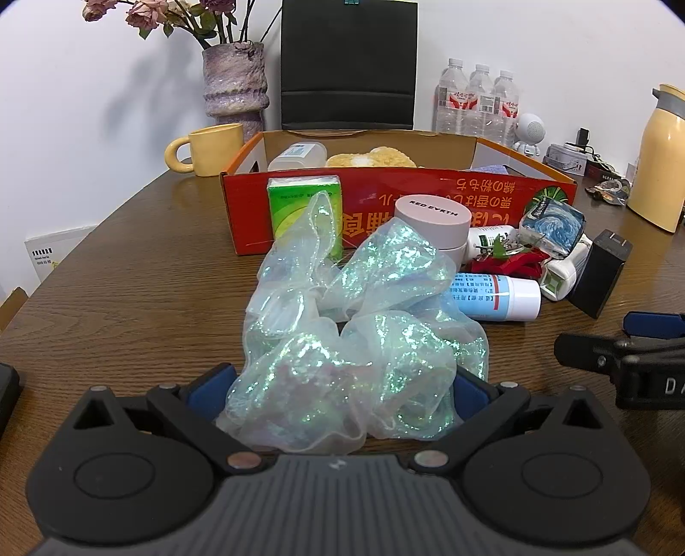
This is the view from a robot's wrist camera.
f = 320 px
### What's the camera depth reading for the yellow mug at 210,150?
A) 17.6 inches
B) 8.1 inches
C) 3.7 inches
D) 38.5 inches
A

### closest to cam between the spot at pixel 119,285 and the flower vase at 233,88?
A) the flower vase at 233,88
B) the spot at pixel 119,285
B

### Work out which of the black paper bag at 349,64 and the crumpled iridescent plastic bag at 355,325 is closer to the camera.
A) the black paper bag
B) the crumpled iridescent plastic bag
B

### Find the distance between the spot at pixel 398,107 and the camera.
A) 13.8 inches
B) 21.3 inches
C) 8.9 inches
B

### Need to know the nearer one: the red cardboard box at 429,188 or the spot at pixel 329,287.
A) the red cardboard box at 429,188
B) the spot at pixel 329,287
B

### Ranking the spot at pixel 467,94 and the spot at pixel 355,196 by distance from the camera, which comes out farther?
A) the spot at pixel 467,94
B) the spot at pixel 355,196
A

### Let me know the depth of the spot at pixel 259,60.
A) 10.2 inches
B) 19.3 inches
B

